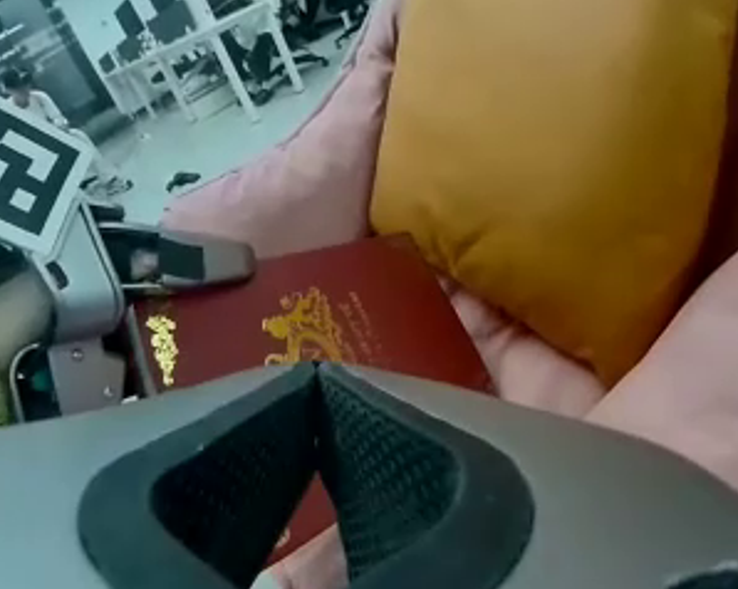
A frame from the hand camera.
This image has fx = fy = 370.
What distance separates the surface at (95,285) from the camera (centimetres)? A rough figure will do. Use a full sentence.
The camera sees the surface at (95,285) at a depth of 13 cm.
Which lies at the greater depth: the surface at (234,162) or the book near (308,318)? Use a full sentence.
Between the book near (308,318) and the surface at (234,162), the one that lies farther from the camera is the surface at (234,162).
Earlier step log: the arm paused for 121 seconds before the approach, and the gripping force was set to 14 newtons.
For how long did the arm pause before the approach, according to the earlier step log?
The arm paused for 121 seconds before the approach.
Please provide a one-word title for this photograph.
Gripper
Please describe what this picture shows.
A gripper is positioned over a dark red book with gold decoration, which rests on a pink upholstered seat beside a mustard-yellow cushion, with an office area in the background.
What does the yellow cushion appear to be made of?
Smooth woven fabric
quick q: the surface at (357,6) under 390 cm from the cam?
Yep.
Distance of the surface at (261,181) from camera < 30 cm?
Nope.
